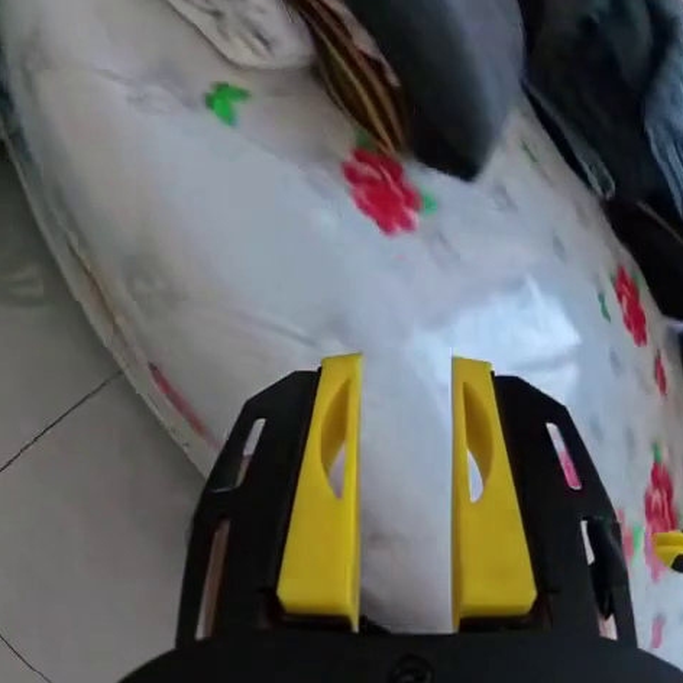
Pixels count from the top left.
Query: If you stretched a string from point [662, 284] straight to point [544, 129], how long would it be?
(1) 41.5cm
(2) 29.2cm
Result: (1)
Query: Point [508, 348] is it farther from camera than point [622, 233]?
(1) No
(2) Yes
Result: (1)
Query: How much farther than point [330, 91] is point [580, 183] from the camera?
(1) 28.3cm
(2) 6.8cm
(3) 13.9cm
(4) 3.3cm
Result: (1)
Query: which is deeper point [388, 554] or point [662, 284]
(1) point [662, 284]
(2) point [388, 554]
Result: (1)
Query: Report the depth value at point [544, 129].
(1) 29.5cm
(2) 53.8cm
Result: (2)
